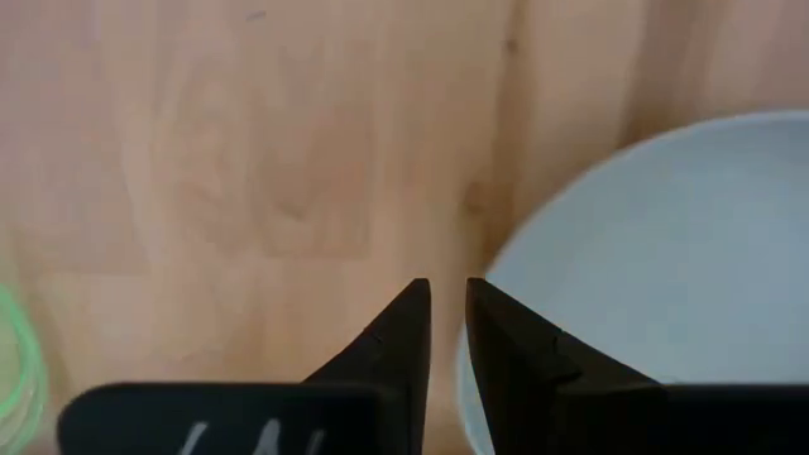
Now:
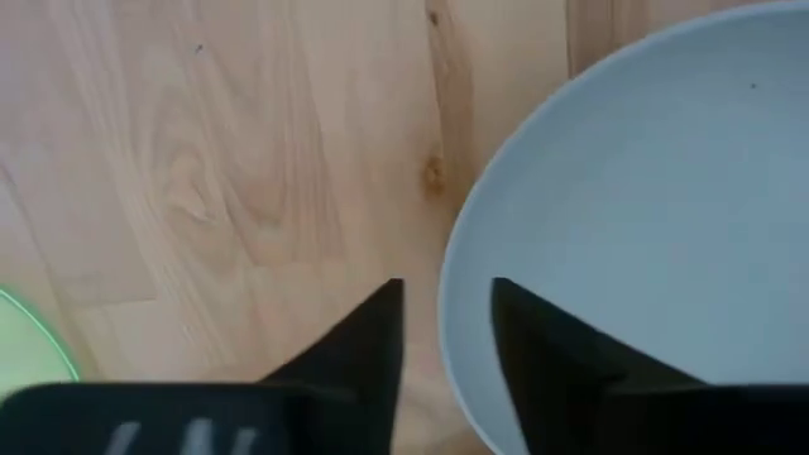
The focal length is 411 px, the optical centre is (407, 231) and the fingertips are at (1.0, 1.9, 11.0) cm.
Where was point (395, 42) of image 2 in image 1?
[468, 61]
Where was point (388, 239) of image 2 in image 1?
[415, 248]
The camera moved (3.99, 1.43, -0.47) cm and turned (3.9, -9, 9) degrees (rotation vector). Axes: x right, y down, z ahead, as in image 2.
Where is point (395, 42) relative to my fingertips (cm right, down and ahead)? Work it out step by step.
Same point in image 1: (468, 61)
Lens distortion: small
Without the rotation = (468, 61) rotated by (-3.9, 9, -9) degrees = (508, 76)
Disparity in x = 508 − 395 = 113 px
Pixels from centre = 508 − 407 = 101 px
Depth = (focal length × move right − pixels from centre × move ahead) / disparity = (411 × 3.99 − 101 × (-0.47)) / 113 = (1639.89 − (-47.47)) / 113 = 1687.36 / 113 = 14.9 cm
Right of the camera = (x − centre x) × depth / focal length = (395 − 407) × 14.9 / 411 = -0.4 cm
Down from the camera = (y − centre y) × depth / focal length = (42 − 231) × 14.9 / 411 = -6.9 cm
Offset = (right, down, depth) − fingertips = (-0.4, -6.9, 14.9) − (1.0, 1.9, 11.0) = (-1.4, -8.8, 3.9) cm
If I closed now, would that point be between the fingertips? no
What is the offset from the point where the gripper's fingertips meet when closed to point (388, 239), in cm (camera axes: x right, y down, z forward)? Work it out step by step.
Same point in image 1: (415, 248)
Lens distortion: small
Without the rotation = (415, 248) rotated by (-3.9, 9, -9) degrees = (485, 270)
Disparity in x = 485 − 388 = 97 px
Pixels from centre = 485 − 407 = 78 px
Depth = (focal length × move right − pixels from centre × move ahead) / disparity = (411 × 3.99 − 78 × (-0.47)) / 97 = (1639.89 − (-36.66)) / 97 = 1676.55 / 97 = 17.3 cm
Right of the camera = (x − centre x) × depth / focal length = (388 − 407) × 17.3 / 411 = -0.8 cm
Down from the camera = (y − centre y) × depth / focal length = (239 − 231) × 17.3 / 411 = 0.3 cm
Offset = (right, down, depth) − fingertips = (-0.8, 0.3, 17.3) − (1.0, 1.9, 11.0) = (-1.8, -1.6, 6.3) cm
If I closed now, would that point be between the fingertips? no
